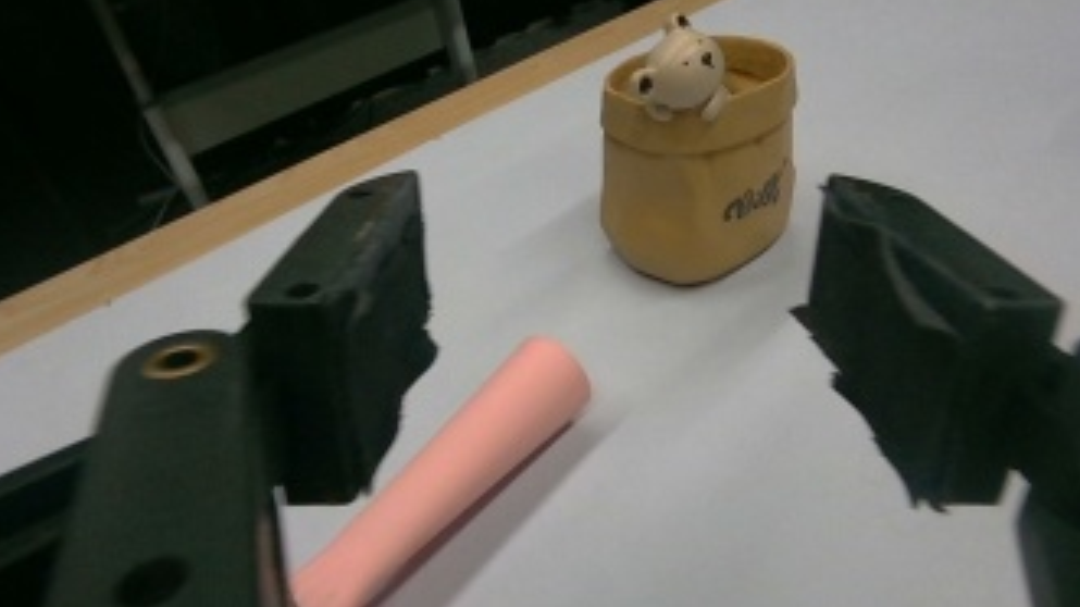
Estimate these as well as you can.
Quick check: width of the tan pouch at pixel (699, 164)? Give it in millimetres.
It measures about 74 mm.
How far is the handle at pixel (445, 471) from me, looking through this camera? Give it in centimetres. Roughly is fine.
20 cm, roughly.
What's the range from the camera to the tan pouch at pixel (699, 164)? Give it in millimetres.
About 259 mm.
